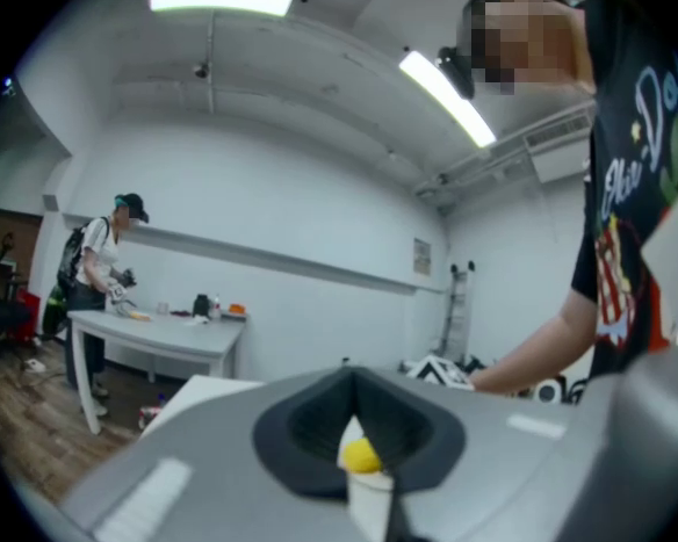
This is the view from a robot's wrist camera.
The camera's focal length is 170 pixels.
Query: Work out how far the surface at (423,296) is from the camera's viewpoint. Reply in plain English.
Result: It's about 2.60 m away.
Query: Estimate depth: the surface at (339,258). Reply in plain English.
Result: Depth: 2.02 m.
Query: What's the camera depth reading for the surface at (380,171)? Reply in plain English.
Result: I'd say 2.47 m.
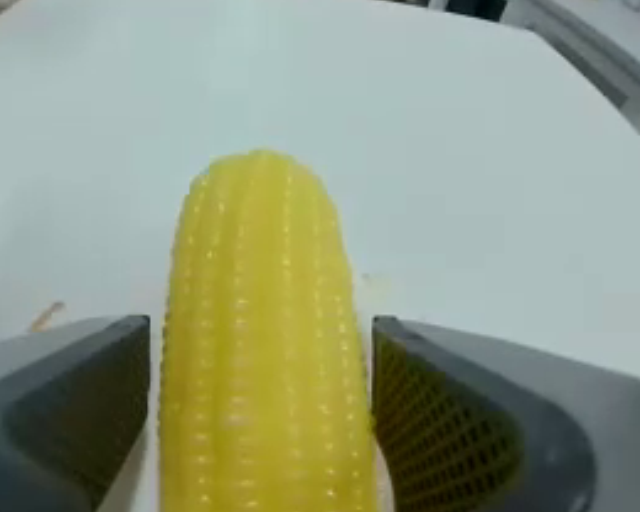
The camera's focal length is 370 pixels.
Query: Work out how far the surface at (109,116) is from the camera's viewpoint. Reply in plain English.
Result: It's about 0.19 m away.
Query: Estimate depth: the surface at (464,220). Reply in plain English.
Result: Depth: 0.20 m.
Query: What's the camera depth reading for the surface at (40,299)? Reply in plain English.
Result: I'd say 0.13 m.
